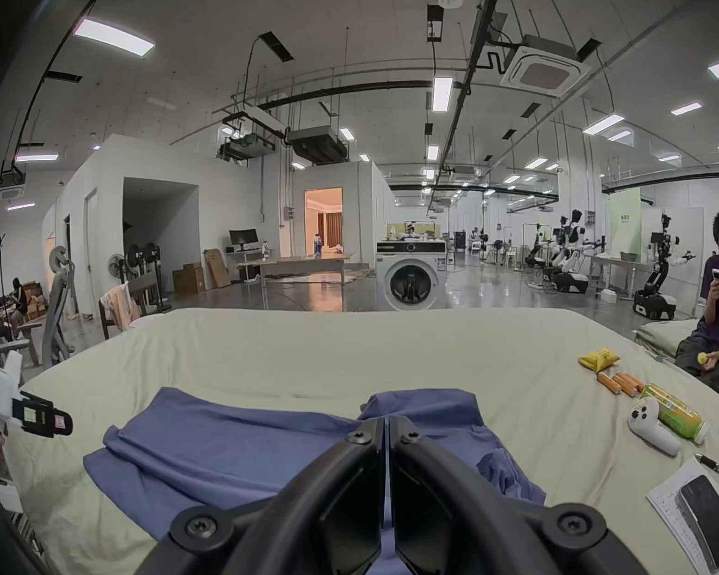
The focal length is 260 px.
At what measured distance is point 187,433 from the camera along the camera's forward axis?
0.341m

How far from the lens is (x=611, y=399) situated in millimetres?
317

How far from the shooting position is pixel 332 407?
0.439 meters

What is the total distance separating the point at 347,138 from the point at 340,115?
101.2 centimetres

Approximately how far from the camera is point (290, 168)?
271.56 inches

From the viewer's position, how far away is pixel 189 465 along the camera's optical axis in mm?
274

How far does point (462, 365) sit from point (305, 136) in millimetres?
6261

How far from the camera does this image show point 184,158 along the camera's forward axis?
432.2 centimetres

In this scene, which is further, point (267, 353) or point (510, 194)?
point (510, 194)

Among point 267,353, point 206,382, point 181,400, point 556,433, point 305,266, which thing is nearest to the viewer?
point 556,433

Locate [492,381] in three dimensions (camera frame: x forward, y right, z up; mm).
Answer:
(474, 276, -196)

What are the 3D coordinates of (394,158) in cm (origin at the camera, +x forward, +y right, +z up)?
(851.1, 111.9, 456.7)

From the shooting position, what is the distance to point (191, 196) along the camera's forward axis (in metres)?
4.889

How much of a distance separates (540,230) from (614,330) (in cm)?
589.0

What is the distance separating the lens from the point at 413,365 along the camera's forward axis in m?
0.577

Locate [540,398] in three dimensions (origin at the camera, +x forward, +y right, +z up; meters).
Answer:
(0.386, 0.342, -0.210)

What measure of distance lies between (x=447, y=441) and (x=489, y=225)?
821.7cm

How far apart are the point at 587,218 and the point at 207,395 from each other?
7.754 meters

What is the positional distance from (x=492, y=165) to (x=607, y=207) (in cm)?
394.5

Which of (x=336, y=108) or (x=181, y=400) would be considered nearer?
(x=181, y=400)

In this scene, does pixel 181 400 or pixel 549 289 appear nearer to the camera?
pixel 181 400

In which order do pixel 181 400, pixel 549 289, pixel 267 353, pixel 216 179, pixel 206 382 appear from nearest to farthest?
pixel 181 400 < pixel 206 382 < pixel 267 353 < pixel 549 289 < pixel 216 179

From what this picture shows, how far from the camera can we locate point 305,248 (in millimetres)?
7385
